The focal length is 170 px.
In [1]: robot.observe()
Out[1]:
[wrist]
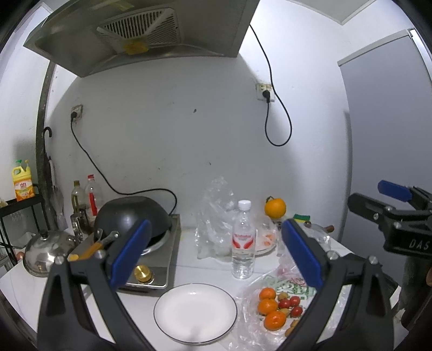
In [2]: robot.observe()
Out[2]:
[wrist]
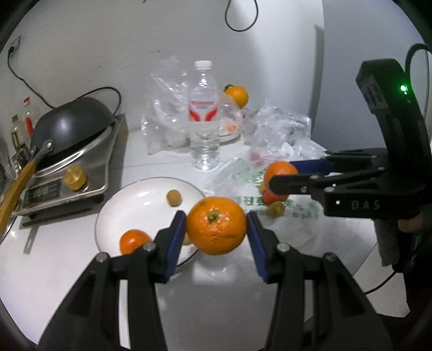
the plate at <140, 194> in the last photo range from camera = 268mm
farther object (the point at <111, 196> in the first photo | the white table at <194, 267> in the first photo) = The point at <111, 196> in the first photo
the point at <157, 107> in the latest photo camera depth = 358mm
